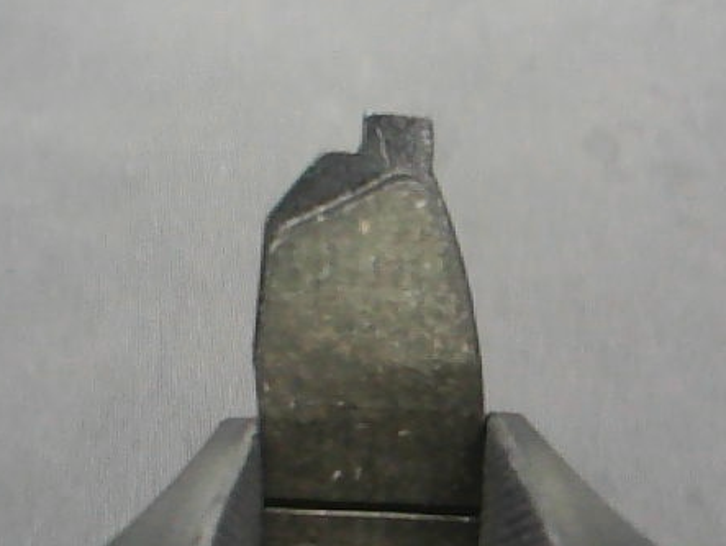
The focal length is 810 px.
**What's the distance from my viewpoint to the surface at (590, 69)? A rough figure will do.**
approximately 52 cm

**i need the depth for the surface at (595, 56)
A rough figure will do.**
approximately 52 cm

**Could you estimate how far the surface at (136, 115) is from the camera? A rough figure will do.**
approximately 51 cm

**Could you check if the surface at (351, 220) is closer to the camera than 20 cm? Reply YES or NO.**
YES

